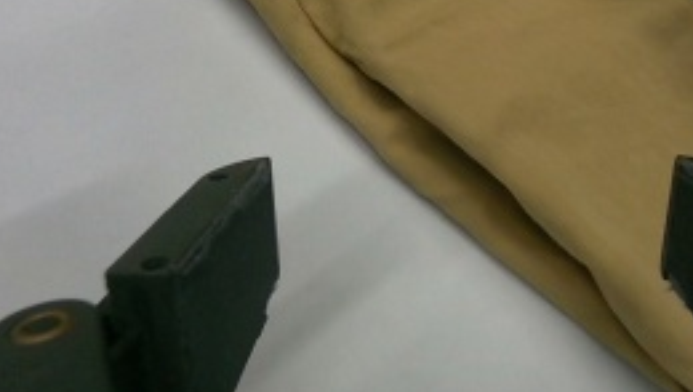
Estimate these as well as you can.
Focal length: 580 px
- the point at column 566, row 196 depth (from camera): 0.167 m
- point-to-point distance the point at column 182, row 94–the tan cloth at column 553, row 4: 0.139 m
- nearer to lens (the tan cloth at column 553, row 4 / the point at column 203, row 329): the point at column 203, row 329
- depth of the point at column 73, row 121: 0.154 m
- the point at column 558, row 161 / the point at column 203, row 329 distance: 0.133 m
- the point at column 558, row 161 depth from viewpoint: 0.175 m
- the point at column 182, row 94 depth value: 0.165 m
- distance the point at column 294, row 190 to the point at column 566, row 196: 0.080 m
